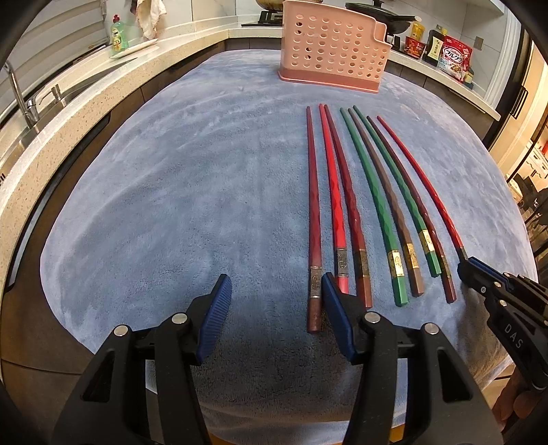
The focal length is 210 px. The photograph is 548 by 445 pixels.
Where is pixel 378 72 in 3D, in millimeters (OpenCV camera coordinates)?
(184, -265, 268)

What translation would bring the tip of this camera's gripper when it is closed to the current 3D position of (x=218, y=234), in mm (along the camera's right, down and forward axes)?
(-37, -26, 5)

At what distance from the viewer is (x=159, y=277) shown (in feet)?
0.385

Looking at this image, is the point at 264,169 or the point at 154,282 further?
the point at 264,169

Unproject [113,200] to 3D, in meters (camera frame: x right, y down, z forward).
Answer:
(-0.141, -0.019, 0.144)

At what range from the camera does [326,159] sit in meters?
0.182

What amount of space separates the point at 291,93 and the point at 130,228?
0.844ft

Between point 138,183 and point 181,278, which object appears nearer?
point 181,278

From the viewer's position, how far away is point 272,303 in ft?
0.376

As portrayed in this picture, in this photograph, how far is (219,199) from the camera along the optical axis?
5.93 inches

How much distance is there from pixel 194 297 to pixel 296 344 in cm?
6.5

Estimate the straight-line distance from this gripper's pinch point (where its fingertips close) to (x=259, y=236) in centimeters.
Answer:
2.8

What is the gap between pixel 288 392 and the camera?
0.285 feet

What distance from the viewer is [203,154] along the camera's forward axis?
0.578ft

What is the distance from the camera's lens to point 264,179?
0.535 feet

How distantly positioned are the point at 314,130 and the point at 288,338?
19.3 centimetres

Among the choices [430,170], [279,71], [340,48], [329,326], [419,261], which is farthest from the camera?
[279,71]

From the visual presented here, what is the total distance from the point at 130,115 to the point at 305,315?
40.6 centimetres

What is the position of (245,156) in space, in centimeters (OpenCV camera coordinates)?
(-2.5, -5.7, 17.6)

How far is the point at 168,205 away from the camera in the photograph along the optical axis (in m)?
0.146

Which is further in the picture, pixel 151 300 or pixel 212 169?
pixel 212 169

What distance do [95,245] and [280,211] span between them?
0.502 feet

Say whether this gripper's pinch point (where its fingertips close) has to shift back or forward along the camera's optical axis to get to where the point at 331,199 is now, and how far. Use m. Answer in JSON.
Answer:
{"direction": "forward", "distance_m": 0.025}

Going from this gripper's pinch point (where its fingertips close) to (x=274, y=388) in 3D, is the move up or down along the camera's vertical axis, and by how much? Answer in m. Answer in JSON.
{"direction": "down", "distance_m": 0.055}

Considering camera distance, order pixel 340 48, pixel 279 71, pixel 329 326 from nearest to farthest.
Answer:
pixel 329 326
pixel 340 48
pixel 279 71

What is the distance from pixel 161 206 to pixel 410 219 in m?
0.203

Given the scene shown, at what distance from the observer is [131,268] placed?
0.386ft
